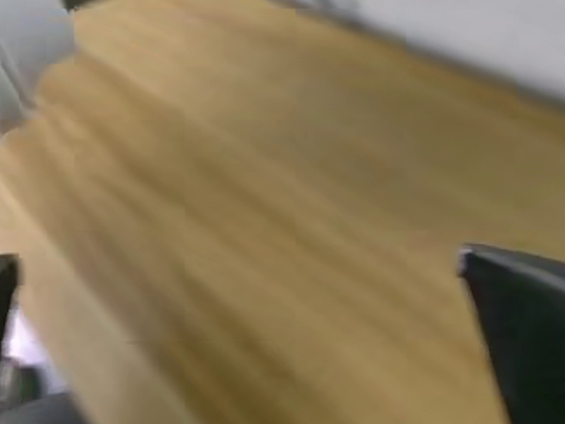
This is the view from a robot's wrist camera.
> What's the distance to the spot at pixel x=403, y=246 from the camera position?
359mm
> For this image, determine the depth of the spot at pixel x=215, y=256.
412mm
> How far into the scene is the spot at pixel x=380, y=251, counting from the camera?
364mm
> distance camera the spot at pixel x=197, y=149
457mm
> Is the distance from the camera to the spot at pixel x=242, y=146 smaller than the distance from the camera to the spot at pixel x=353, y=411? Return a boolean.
False
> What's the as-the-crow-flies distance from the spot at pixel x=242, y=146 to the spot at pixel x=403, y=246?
133mm
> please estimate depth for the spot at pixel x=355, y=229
376mm
